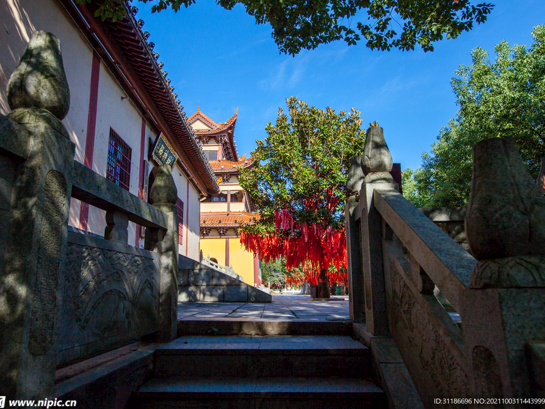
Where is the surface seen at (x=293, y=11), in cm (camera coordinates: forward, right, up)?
(566, 33, 310)

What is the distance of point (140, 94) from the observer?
29.9 ft

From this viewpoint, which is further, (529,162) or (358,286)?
(529,162)

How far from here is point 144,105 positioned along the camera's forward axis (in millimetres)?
9460

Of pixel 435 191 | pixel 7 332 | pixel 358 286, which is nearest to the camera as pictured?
pixel 7 332

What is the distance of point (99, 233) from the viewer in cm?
708

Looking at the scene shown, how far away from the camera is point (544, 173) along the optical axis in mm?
4976

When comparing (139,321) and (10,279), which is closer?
(10,279)

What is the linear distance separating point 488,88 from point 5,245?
2179 centimetres

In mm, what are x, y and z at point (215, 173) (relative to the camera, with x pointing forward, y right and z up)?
(24481, -4049, 2207)

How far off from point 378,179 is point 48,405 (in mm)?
2796

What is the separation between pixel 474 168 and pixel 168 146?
437 inches

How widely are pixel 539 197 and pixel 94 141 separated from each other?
747 cm

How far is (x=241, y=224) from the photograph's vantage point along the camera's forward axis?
11407 millimetres

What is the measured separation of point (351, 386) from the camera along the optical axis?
2.52m

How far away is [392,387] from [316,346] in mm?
736

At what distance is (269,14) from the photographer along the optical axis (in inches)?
224

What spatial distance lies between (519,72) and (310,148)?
11.8 meters

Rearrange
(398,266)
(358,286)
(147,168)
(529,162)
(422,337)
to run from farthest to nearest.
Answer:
(529,162)
(147,168)
(358,286)
(398,266)
(422,337)

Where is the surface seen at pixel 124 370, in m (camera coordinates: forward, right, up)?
(2.32, -1.00, -1.12)

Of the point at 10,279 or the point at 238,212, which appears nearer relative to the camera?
the point at 10,279

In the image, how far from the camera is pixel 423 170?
25633 millimetres

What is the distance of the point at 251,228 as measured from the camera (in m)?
10.9
